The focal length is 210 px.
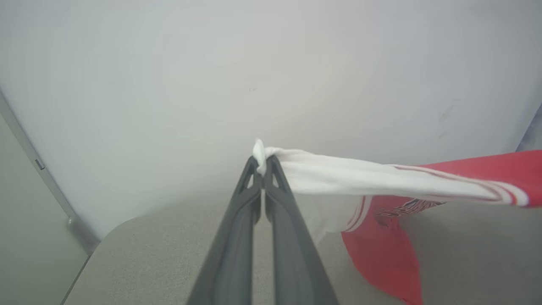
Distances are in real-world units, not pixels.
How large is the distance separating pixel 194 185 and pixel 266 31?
21.09 inches

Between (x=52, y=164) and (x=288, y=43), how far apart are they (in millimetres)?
796

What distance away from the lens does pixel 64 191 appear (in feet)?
2.145

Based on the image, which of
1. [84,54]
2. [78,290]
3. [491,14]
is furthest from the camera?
[491,14]

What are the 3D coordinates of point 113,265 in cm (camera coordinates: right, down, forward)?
(-29.9, 23.0, 38.2)

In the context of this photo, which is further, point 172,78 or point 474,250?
point 172,78

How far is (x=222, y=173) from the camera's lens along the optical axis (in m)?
0.707

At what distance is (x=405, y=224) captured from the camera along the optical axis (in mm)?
431

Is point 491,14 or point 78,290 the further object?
point 491,14

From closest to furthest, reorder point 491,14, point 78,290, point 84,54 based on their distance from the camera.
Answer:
point 78,290, point 84,54, point 491,14

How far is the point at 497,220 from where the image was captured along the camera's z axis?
434 mm

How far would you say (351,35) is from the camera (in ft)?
1.877

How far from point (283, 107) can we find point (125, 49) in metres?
0.441

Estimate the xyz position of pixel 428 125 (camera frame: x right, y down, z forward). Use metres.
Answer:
(0.588, -0.077, 0.746)

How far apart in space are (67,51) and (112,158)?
310mm

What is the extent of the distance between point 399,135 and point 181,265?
78.2 cm

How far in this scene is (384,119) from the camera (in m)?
0.707

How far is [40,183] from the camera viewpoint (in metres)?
0.581

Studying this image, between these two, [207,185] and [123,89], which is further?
[207,185]

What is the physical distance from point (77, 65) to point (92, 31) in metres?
0.097

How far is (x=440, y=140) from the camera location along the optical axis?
0.788 metres

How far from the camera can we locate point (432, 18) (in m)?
0.581

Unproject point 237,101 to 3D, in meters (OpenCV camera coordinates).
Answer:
(-0.092, -0.129, 0.606)
